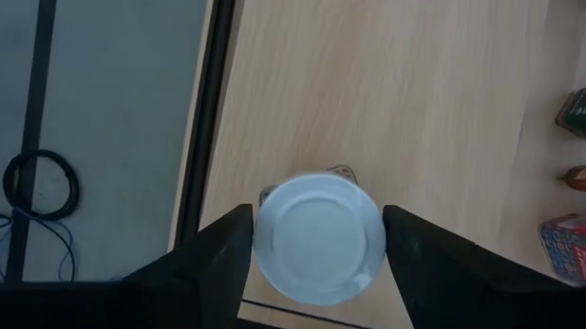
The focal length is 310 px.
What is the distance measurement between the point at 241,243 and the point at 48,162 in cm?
144.0

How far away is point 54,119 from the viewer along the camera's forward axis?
118.5 centimetres

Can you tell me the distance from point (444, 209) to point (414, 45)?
0.11 m

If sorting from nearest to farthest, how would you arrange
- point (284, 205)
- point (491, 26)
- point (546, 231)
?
point (284, 205) < point (491, 26) < point (546, 231)

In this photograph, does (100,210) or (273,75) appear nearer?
(273,75)

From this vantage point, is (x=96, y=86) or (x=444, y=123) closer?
(x=444, y=123)

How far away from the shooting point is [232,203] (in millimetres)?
209

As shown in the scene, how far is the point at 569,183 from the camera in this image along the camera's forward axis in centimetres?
32.9

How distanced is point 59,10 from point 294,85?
146.1 centimetres

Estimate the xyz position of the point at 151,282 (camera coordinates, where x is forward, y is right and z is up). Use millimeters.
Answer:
(56, -26, -22)

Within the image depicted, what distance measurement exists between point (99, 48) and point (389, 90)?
133.5 cm

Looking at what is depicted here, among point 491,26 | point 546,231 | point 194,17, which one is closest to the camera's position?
point 491,26

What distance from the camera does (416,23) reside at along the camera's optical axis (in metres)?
0.20

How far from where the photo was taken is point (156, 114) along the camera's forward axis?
115.7cm

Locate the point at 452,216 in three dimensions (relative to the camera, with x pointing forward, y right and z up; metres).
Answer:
(0.200, 0.104, -0.034)

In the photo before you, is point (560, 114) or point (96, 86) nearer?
point (560, 114)

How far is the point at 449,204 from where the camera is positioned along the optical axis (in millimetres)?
201

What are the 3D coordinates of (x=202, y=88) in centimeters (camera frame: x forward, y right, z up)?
(35.4, -10.4, 8.8)

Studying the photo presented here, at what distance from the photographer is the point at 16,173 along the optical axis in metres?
1.19

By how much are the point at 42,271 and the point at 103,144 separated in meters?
0.55

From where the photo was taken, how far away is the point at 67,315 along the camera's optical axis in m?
0.04

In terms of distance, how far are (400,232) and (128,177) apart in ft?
4.10

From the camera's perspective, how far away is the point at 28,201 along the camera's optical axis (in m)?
1.18
